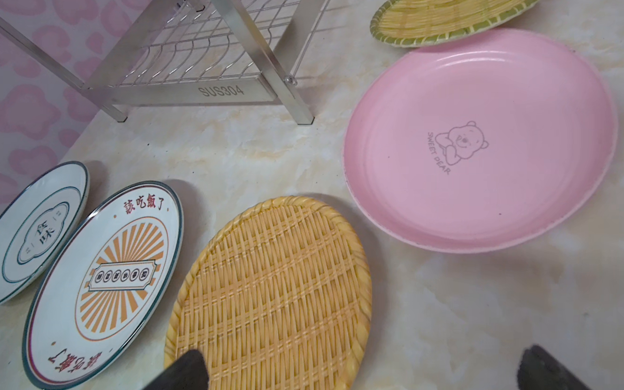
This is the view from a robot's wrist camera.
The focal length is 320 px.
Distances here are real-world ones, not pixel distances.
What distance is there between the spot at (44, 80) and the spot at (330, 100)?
59.7 centimeters.
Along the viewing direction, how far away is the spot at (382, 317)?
22.4 centimeters.
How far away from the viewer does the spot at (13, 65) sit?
62.7 centimeters.
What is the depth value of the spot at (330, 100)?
36.0 centimeters.
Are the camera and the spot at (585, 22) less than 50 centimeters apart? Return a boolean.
True
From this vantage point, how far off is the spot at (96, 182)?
52.1 centimeters.
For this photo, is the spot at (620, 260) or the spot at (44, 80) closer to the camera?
The spot at (620, 260).
